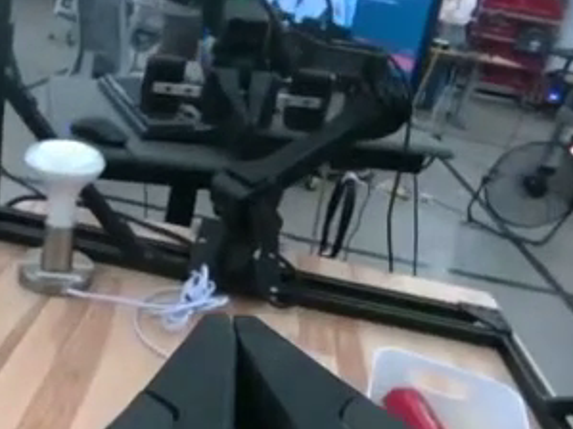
Q: From the camera's viewpoint, is the point at (114, 223) closer in than the point at (516, 154)? (Y/N)
A: Y
Q: The point at (422, 39) vs the point at (474, 20), which is nearer the lens?
A: the point at (422, 39)
Q: Which object lies further away from the lens, the point at (351, 71) or the point at (108, 10)?
A: the point at (108, 10)
